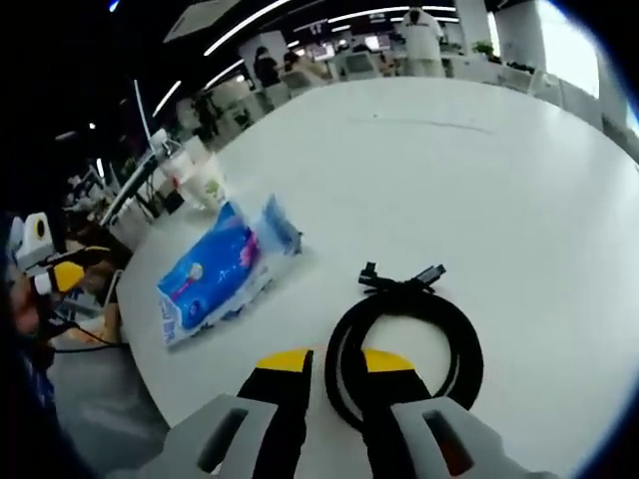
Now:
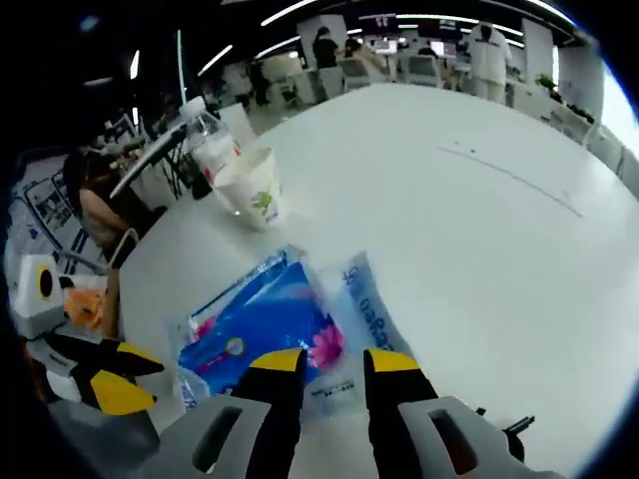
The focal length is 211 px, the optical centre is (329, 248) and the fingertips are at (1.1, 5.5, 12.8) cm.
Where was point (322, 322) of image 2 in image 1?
[246, 236]
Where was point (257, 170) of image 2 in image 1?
[205, 166]
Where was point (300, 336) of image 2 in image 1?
[235, 253]
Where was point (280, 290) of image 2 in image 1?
[220, 224]
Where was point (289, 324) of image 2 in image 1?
[228, 246]
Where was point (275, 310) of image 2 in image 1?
[218, 240]
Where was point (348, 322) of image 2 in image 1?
[265, 236]
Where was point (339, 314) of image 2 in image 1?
[257, 229]
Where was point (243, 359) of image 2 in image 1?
[204, 282]
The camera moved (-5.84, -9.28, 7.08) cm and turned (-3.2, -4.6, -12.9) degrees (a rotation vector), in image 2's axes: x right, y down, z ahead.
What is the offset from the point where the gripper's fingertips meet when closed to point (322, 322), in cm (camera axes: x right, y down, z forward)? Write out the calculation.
Same point in image 1: (246, 236)
Lens distortion: small
Corrected for the turn = (246, 236) rotated by (3.2, 4.6, 12.9) degrees = (270, 209)
Disparity in y = 209 - 322 = -113 px
Pixels from centre = 209 - 248 = -39 px
Depth = (focal length × move down - pixels from centre × move ahead) / disparity = (211 × (-9.28) - (-39) × 7.08) / (-113) = (-1958.08 - (-276.12)) / (-113) = -1681.96 / (-113) = 14.9 cm
Right of the camera ≈ -0.5 cm
Down from the camera ≈ 5.5 cm
From the fingertips = (right, down, depth) - fingertips = (-0.5, 5.5, 14.9) - (1.1, 5.5, 12.8) = (-1.6, 0.0, 2.1) cm
Between the fingers? no
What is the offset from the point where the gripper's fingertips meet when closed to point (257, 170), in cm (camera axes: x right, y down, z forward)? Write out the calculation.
Same point in image 1: (205, 166)
Lens distortion: too large to triangulate
Depth by eye ≈ 18.6 cm
Right of the camera ≈ -7.0 cm
Down from the camera ≈ -7.6 cm
From the fingertips = (right, down, depth) - fingertips = (-7.0, -7.6, 18.6) - (1.1, 5.5, 12.8) = (-8.1, -13.1, 5.8) cm
Between the fingers? no
